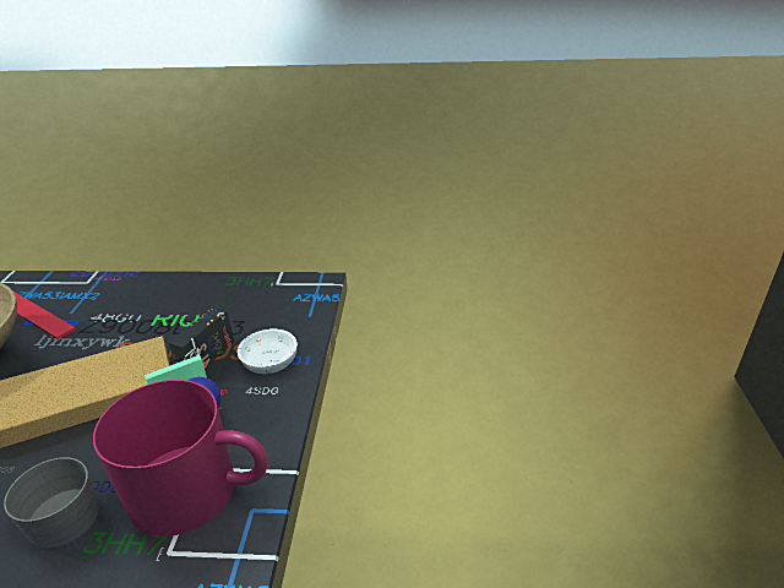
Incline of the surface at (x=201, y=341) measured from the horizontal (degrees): 89°
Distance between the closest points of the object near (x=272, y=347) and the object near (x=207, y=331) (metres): 0.020 m
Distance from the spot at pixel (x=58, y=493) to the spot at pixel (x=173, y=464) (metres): 0.146 m
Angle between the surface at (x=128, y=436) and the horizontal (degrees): 89°
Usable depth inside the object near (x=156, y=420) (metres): 0.076 m
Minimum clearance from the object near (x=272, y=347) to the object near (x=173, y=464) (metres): 0.095 m
